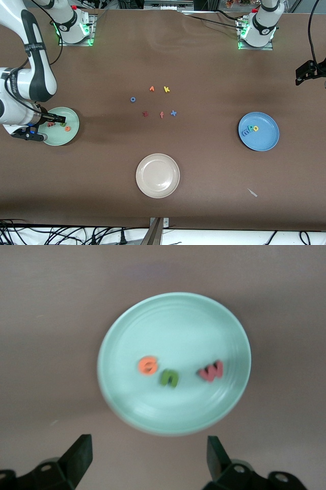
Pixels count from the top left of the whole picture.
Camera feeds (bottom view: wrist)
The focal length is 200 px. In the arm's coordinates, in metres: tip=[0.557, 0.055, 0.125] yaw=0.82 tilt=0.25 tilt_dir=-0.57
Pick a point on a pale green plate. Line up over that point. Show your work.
Pale green plate: at (173, 311)
Where the gripper would land: (151, 379)
Error right in the picture ≈ 0.029 m
Error up in the picture ≈ 0.093 m
Picture right, in the arm's axes = (cos(yaw), sin(yaw)) = (cos(0.82), sin(0.82)) = (0.682, 0.731)
Picture up, in the arm's axes = (-sin(yaw), cos(yaw)) = (-0.731, 0.682)
Move = error right × picture right + error up × picture up = 0.029 × (0.682, 0.731) + 0.093 × (-0.731, 0.682) = (-0.048, 0.085) m
New position = tip + move = (0.557, 0.055) + (-0.048, 0.085) = (0.509, 0.140) m
Length of the move = √((-0.048)² + 0.085²) = 0.098 m
Lined up before the move (within 0.02 m)? 0.098 ≥ 0.02, so no
